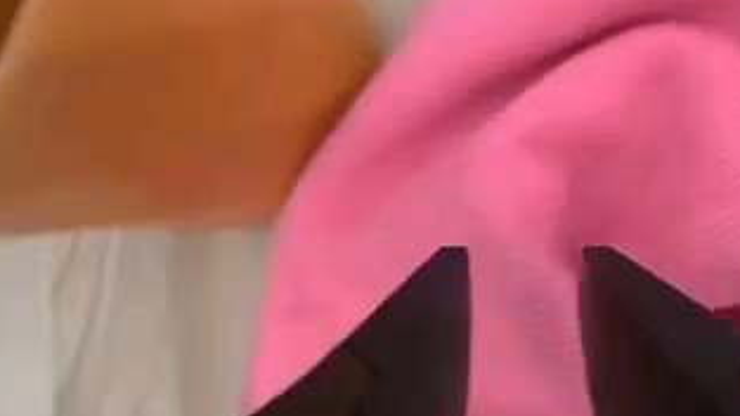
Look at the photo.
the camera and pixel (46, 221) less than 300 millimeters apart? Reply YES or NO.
YES
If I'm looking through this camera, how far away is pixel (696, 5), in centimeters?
about 12.9 centimeters
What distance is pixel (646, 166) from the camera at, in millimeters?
about 131 millimeters
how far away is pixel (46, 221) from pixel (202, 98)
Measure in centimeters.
about 3.3 centimeters
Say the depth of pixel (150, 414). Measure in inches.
about 8.3 inches
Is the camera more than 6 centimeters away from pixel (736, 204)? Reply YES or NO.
YES
